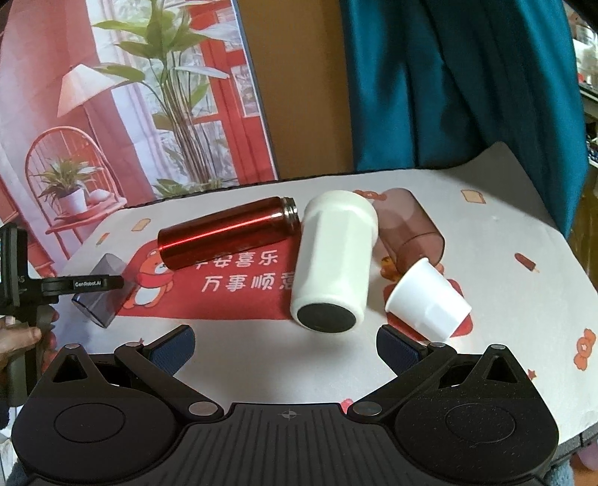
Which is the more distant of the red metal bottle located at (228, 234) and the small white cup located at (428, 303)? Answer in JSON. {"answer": "red metal bottle"}
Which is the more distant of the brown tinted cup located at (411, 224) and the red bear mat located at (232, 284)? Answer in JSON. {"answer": "red bear mat"}
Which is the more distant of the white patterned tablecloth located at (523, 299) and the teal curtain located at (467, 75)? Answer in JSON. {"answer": "teal curtain"}
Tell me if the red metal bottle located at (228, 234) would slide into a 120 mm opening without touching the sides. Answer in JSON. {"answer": true}
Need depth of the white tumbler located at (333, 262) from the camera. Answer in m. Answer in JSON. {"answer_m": 0.247}
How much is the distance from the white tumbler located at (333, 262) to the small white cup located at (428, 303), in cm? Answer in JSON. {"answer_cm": 9.3}
